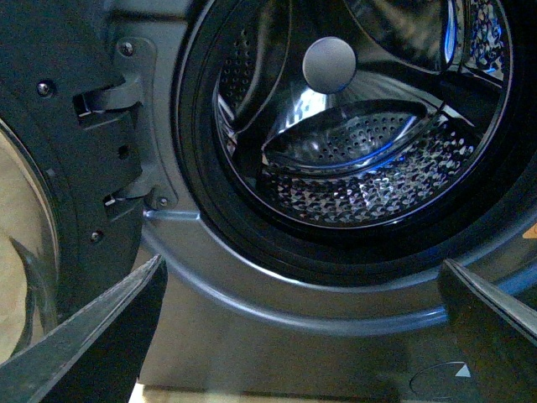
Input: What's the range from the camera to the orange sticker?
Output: I'd estimate 34.0 centimeters.
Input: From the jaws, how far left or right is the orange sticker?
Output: 26.0 centimeters to the right or so.
